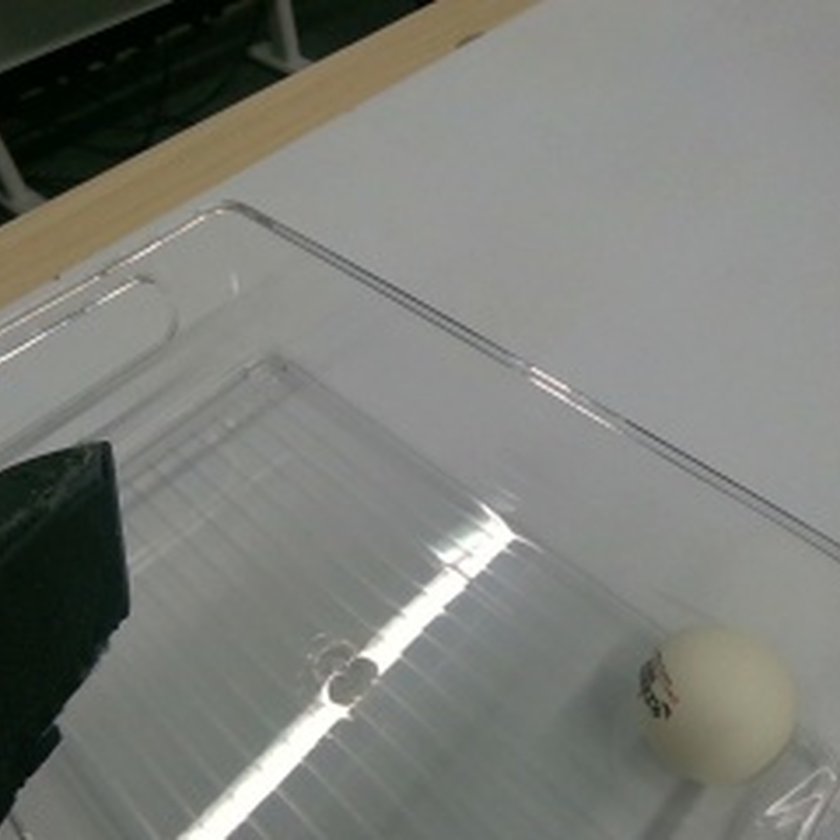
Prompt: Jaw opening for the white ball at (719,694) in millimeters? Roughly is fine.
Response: Roughly 38 millimeters.

